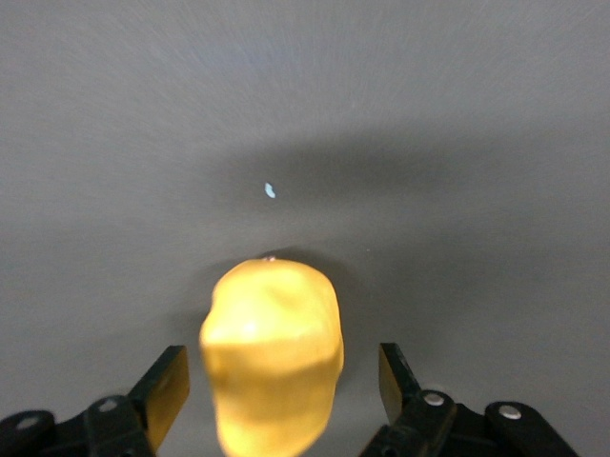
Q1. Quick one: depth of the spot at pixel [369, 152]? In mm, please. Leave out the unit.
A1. 153

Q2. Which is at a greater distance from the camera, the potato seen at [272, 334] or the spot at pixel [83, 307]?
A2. spot at pixel [83, 307]

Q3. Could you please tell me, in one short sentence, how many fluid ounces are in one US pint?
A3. One US pint contains 16 US fluid ounces.

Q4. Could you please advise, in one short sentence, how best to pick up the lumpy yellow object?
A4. Please grasp it gently from both sides near its middle, so that it isn't bruised and doesn't slip.

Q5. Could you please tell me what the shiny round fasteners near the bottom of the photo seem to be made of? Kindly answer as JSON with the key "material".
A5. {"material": "metal"}

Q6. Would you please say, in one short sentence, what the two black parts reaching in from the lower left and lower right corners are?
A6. They are the jaws of a gripper.

